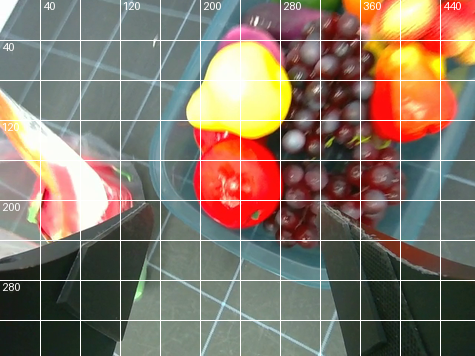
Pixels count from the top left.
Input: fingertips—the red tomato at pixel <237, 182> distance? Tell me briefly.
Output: Around 8.6 cm to the red tomato at pixel <237, 182>.
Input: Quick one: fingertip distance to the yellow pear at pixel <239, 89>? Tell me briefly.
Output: It's 10.8 cm.
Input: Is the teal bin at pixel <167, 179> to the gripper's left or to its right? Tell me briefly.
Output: I'd say left.
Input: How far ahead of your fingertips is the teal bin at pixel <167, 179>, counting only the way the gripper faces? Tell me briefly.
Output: About 9.7 cm.
